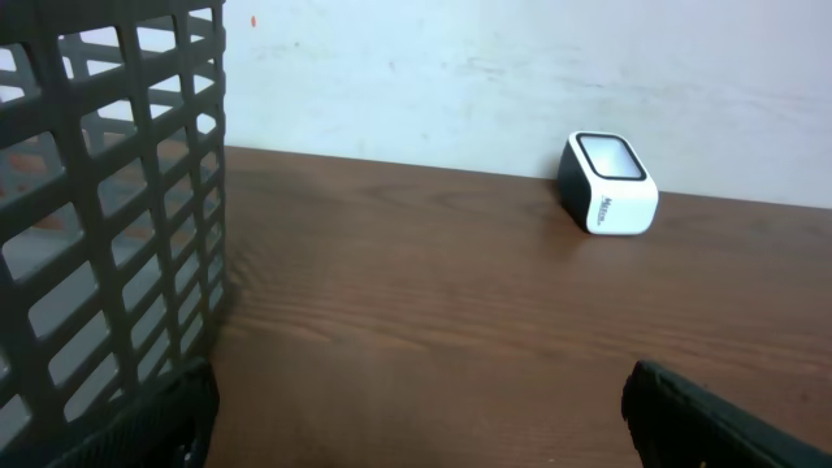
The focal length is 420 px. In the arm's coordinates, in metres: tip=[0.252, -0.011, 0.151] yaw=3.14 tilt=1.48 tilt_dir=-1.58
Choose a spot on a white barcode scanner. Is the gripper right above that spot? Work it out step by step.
White barcode scanner: at (605, 182)
Where the gripper would land: below the picture
Offset right in the picture ~ 0.224 m
Offset up in the picture ~ 0.376 m
Picture right, in the arm's axes = (cos(yaw), sin(yaw)) = (cos(3.14), sin(3.14)) = (-1.000, 0.002)
Picture up, in the arm's axes = (-sin(yaw), cos(yaw)) = (-0.002, -1.000)
Move = offset right * picture right + offset up * picture up = 0.224 * (-1.000, 0.002) + 0.376 * (-0.002, -1.000) = (-0.225, -0.376) m
Target = tip + move = (0.252, -0.011) + (-0.225, -0.376) = (0.027, -0.387) m
Distance to move = sqrt((-0.225)**2 + (-0.376)**2) = 0.438 m
Lined up (within 0.02 m)? 0.438 >= 0.02, so no
